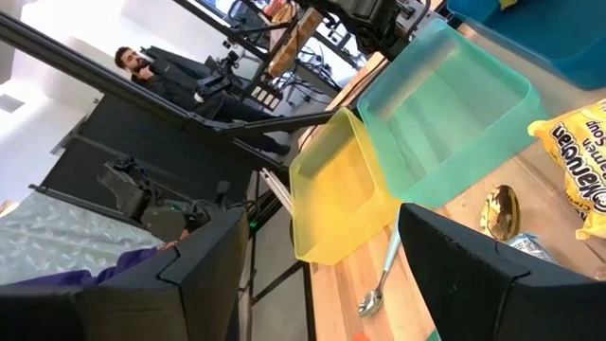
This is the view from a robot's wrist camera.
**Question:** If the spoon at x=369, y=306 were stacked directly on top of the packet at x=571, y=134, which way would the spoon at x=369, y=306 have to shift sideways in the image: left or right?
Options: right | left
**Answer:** right

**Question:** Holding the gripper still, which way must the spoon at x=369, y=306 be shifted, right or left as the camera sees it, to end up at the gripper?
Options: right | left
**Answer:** left

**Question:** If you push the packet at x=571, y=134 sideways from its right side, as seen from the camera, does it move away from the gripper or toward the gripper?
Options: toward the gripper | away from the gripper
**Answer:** toward the gripper

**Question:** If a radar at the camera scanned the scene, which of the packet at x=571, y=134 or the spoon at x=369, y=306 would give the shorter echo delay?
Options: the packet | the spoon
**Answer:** the packet

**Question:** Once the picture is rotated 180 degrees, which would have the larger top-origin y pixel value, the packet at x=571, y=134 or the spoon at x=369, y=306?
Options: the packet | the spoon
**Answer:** the packet

